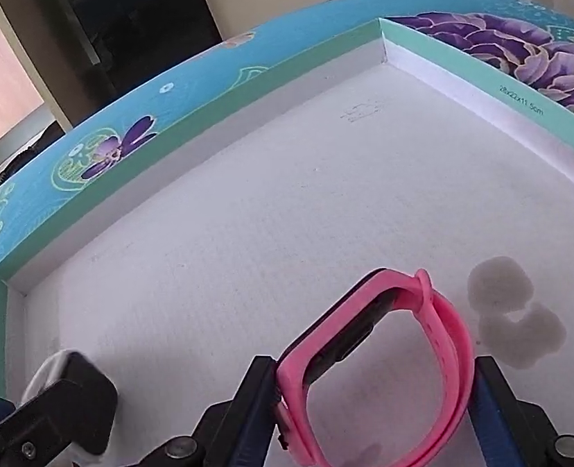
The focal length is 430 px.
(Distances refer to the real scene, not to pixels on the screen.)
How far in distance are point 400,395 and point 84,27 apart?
3.987ft

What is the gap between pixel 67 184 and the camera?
29.8 centimetres

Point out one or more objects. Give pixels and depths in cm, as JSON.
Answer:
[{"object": "pink smartwatch", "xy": [451, 336], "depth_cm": 10.5}, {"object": "tray floor", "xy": [302, 197], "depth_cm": 20.0}]

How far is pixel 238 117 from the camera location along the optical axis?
241mm

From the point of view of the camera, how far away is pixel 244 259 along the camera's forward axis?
7.45 inches

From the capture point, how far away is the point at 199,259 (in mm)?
199

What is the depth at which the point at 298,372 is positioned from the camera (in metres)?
0.106

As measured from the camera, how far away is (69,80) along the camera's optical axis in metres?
0.998

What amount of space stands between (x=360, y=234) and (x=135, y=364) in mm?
115

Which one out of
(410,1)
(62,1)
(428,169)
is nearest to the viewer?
(428,169)

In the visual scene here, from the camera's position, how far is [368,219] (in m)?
0.177

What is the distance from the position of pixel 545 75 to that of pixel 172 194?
0.226 metres

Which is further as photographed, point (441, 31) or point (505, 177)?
point (441, 31)

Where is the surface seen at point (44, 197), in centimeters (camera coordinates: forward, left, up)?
(30.0, 19.7, 3.1)

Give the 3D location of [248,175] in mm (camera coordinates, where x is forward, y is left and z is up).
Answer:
(224, 21, 30)

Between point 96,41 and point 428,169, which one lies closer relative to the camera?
point 428,169

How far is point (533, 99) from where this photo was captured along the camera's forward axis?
0.505 feet

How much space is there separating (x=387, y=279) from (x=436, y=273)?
4.5cm
